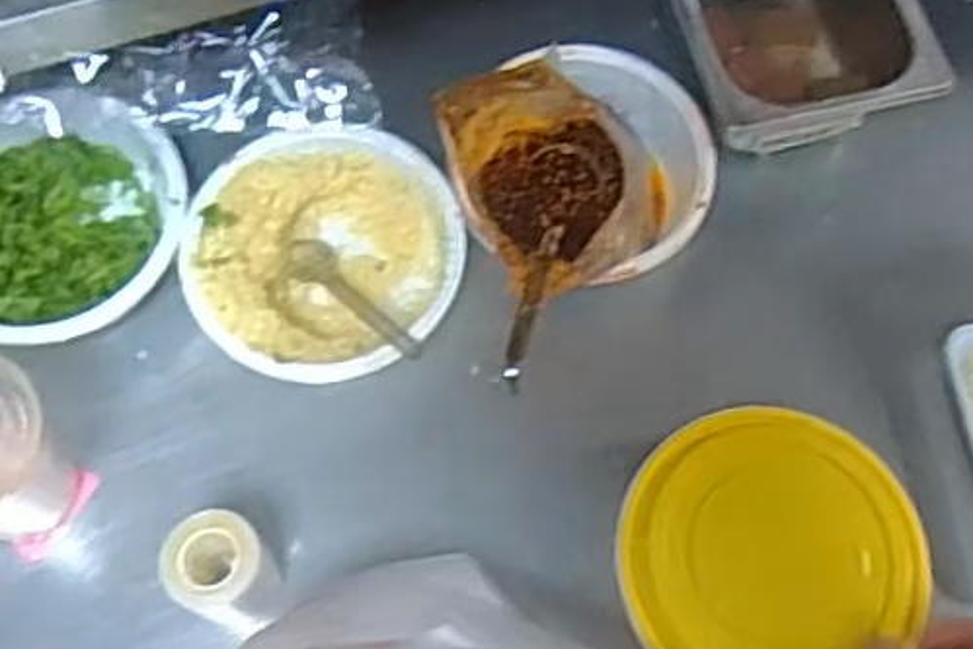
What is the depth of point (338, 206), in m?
0.70
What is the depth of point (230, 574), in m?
0.60
